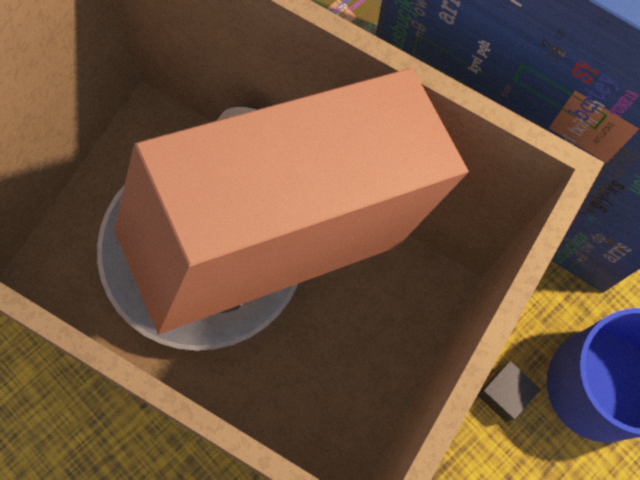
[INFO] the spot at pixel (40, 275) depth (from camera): 24.7 in
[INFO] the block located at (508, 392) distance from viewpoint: 23.3 in
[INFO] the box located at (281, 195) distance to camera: 15.4 in
